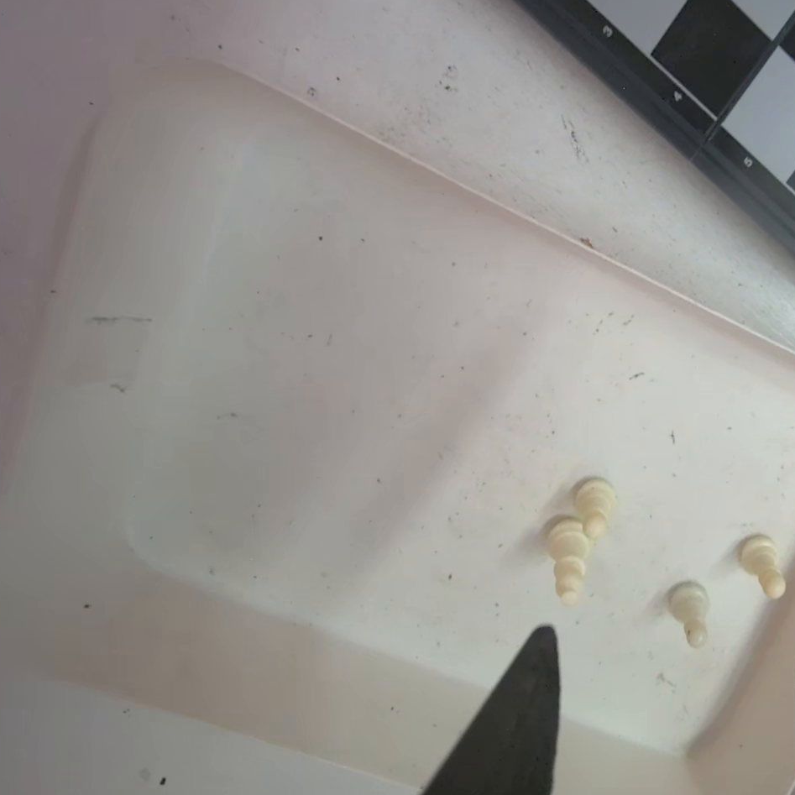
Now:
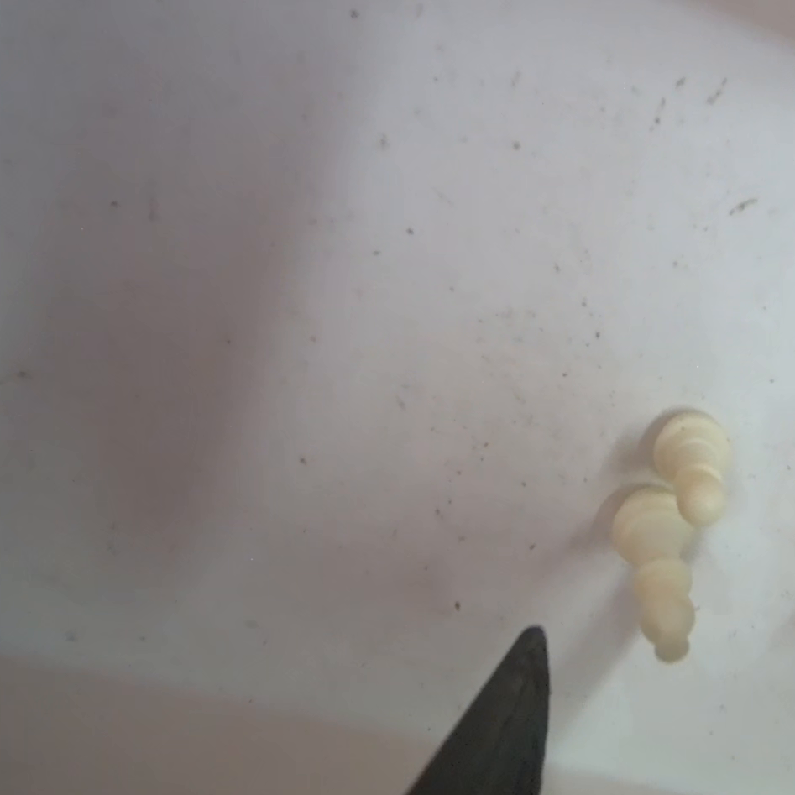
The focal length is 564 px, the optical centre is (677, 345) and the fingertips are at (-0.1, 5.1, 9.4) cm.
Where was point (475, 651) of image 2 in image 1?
[456, 604]
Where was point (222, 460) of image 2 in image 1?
[333, 475]
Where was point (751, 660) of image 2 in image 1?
[620, 632]
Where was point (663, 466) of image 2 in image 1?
[579, 506]
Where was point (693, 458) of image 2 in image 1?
[595, 504]
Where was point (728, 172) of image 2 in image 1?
[630, 358]
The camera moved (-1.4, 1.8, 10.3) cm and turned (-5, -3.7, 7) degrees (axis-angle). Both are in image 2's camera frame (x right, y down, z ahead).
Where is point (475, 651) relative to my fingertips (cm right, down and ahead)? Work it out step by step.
Match in image 1: (456, 604)
Lens distortion: small, but non-square pixels can throw off triangulation
Depth: about 13.5 cm
Right of the camera: about -4.8 cm
Down from the camera: about 6.9 cm
Offset = (right, down, depth) - fingertips = (-4.8, 6.9, 13.5) - (-0.1, 5.1, 9.4) = (-4.7, 1.8, 4.1) cm
Between the fingers? no
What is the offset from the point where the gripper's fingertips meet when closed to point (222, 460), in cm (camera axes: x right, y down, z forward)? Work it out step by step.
Match in image 1: (333, 475)
Lens distortion: small
With the camera's turn undone = (333, 475) rotated by (5, 3.7, -7) degrees = (401, 457)
Shift in x = 401 - 222 = 179 px
Pixels from centre = 401 - 677 = -276 px
Depth = (focal length * move right - pixels from centre * move ahead) / shift = (564 * (-1.4) - (-276) * 10.3) / 179 = (-789.6 - (-2842.8)) / 179 = 2053.2 / 179 = 11.5 cm
Right of the camera = (x - centre x) * depth / focal length = (222 - 677) * 11.5 / 564 = -9.3 cm
Down from the camera = (y - centre y) * depth / focal length = (460 - 345) * 11.5 / 564 = 2.3 cm
Offset = (right, down, depth) - fingertips = (-9.3, 2.3, 11.5) - (-0.1, 5.1, 9.4) = (-9.2, -2.8, 2.1) cm
Between the fingers? no
